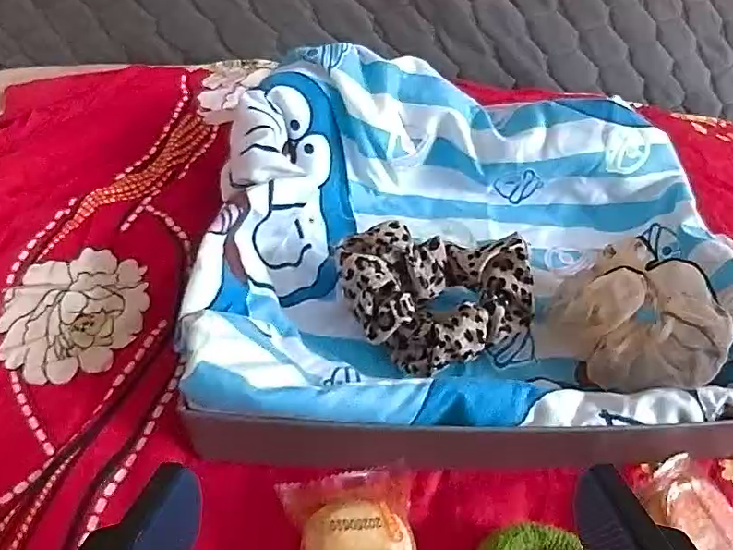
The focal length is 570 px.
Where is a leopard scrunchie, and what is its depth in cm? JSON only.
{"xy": [389, 274], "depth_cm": 27.2}
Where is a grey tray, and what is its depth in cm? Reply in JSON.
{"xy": [219, 436], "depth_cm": 22.4}
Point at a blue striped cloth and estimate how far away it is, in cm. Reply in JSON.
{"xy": [347, 140], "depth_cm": 34.6}
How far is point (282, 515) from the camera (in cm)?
22.5
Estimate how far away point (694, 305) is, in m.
0.250
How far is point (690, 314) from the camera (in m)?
0.247
